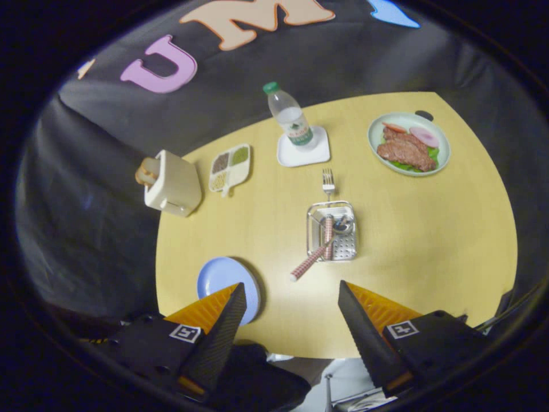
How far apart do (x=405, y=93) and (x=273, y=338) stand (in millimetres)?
806

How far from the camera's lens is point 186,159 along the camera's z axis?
74.8 cm

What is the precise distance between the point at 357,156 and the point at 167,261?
0.675 metres

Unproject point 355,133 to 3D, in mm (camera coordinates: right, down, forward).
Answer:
(187, -202, 384)

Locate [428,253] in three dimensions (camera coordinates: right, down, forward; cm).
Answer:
(25.7, 9.0, 22.8)

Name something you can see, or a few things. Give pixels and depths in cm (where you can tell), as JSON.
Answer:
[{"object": "yellow table", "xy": [426, 240], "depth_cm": 23.7}, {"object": "cream toaster", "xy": [171, 183], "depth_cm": 47.4}, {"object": "fork", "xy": [328, 185], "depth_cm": 33.2}, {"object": "spoon", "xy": [318, 253]}, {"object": "water bottle", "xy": [290, 117]}, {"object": "divided snack tray", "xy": [230, 166], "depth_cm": 52.5}]

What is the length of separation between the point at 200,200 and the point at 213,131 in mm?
344

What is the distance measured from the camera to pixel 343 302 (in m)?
0.119

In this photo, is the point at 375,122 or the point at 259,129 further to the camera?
the point at 259,129

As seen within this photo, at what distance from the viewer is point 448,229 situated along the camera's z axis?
0.719 feet

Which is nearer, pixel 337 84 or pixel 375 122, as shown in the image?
pixel 375 122

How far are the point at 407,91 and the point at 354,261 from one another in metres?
0.589

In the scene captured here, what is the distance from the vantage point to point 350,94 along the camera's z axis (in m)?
0.468

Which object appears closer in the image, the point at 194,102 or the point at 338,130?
the point at 338,130

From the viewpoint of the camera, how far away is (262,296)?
0.350 metres

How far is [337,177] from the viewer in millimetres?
367

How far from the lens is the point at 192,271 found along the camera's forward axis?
1.559 feet

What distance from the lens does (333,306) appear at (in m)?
0.276
